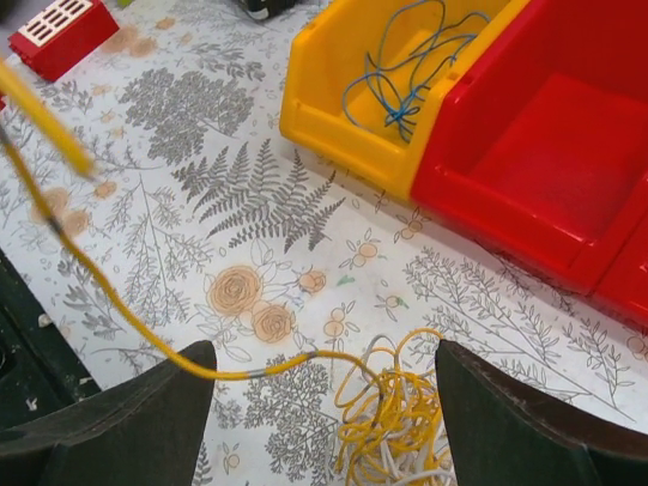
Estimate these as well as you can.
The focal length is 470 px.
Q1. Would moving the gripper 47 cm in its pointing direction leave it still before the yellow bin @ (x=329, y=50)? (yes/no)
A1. no

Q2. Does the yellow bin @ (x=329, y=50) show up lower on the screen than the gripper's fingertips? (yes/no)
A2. no

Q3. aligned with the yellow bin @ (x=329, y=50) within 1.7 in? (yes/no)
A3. yes

